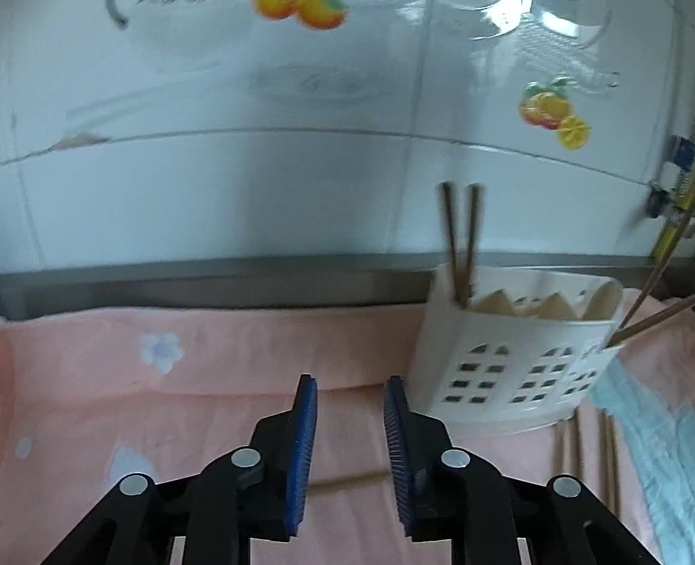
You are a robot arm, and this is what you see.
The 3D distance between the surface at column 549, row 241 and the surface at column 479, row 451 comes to 23.9 cm.
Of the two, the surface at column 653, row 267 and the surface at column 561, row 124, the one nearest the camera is the surface at column 561, row 124.
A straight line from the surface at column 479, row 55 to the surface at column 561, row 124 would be 11.3 cm long.
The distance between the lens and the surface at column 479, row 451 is 29.2 cm.
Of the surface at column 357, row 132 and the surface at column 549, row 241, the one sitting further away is the surface at column 549, row 241.
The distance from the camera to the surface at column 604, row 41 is 24.2 cm.
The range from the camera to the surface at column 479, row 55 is 24.4 cm.
